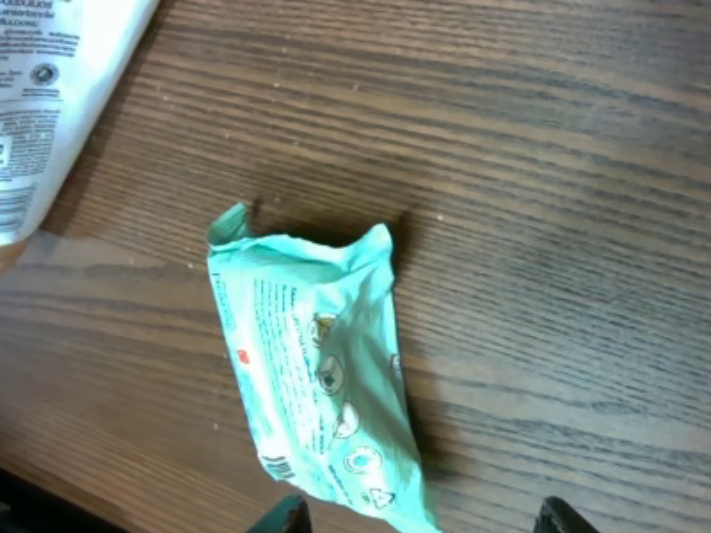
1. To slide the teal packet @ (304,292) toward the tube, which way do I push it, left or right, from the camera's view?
left
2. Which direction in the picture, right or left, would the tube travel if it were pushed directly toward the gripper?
right
